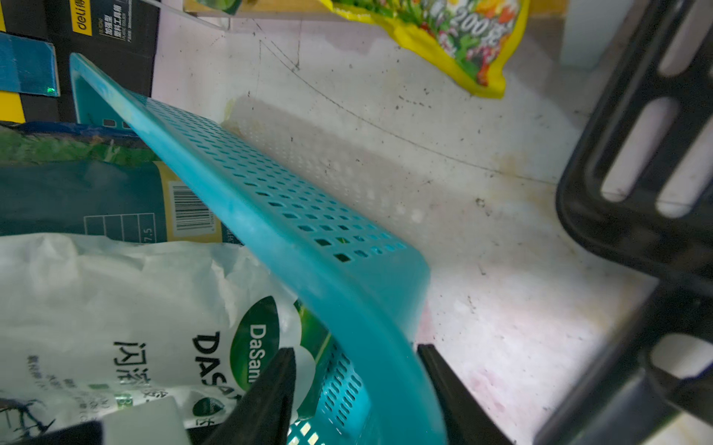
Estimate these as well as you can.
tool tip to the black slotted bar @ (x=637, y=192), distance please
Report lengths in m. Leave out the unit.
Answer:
0.122
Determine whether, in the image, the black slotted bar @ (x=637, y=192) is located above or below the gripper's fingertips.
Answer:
above
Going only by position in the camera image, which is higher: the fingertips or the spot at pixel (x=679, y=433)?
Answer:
the fingertips
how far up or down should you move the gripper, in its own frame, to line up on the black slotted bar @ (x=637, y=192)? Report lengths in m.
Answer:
up 0.054
